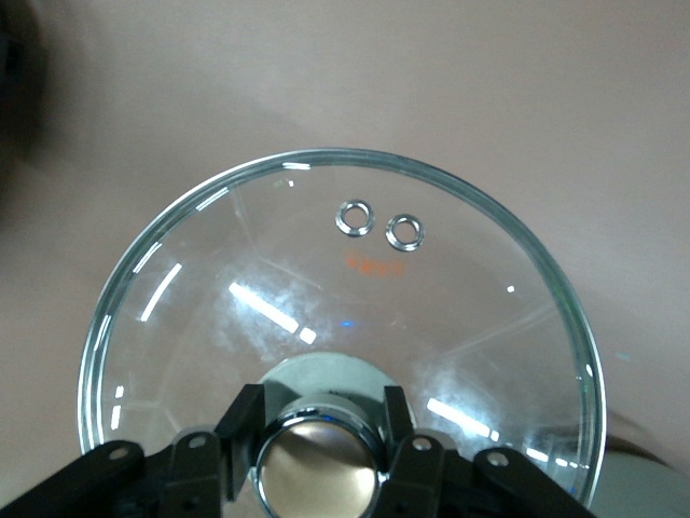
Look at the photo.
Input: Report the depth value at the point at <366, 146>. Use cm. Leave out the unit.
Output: 42.6
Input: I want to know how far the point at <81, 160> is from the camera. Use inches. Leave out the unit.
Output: 18.2
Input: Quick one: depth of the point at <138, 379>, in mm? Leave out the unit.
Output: 202
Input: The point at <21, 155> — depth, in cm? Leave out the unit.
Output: 46.8
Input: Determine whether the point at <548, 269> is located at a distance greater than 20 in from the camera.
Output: no
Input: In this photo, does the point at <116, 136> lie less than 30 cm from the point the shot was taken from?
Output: no
